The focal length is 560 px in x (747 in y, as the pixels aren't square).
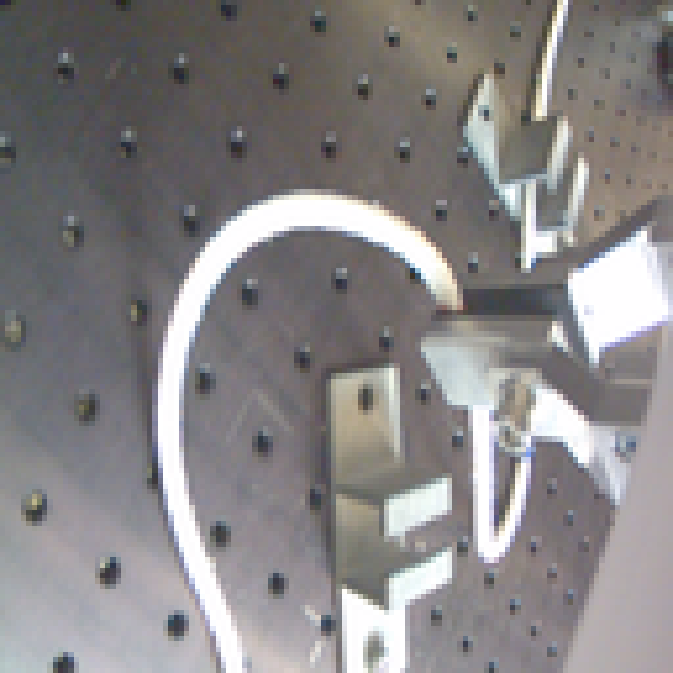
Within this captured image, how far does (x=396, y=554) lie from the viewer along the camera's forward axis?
0.179 meters

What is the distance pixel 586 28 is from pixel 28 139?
31.0 cm

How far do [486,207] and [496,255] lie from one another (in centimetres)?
1.6

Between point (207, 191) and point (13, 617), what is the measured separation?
10.4 cm

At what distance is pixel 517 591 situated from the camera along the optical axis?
24.6 centimetres

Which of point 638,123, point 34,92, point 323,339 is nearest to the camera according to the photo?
point 34,92

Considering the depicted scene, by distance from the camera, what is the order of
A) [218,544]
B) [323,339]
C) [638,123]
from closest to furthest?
[218,544] → [323,339] → [638,123]

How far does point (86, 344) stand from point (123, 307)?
13 millimetres

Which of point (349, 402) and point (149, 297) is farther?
point (349, 402)

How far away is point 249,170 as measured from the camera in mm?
167

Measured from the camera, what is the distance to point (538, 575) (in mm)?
257

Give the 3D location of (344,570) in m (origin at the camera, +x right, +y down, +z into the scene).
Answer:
(0.004, 0.058, 0.181)

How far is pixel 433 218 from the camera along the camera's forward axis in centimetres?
21.4

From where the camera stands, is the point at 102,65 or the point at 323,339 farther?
the point at 323,339

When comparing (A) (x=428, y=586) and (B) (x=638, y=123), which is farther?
(B) (x=638, y=123)

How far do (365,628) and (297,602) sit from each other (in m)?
0.029

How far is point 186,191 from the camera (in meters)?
0.155

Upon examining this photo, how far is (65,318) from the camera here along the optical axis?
0.443 feet

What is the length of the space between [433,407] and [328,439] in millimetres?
52

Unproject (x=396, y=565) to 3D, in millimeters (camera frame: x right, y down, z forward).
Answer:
(20, 53, 171)

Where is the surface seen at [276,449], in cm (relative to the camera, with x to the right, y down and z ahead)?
(-1.8, 2.5, 17.1)

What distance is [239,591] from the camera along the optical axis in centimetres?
16.3

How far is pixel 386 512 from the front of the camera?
0.161 meters
